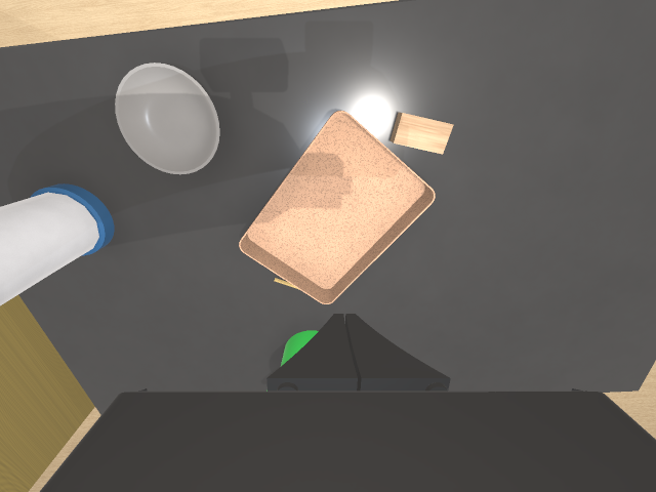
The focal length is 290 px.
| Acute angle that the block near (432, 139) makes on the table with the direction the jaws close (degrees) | 10 |
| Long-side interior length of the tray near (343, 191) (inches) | 7.6 |
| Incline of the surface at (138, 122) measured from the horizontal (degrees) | 40 |
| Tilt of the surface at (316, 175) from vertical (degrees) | 90 |
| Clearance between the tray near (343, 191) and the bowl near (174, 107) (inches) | 2.9 |
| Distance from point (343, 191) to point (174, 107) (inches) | 8.0 |
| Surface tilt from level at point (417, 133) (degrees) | 0 |
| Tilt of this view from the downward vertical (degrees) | 26 |
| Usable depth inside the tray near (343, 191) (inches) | 1.3 |
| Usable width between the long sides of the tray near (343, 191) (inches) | 5.5 |
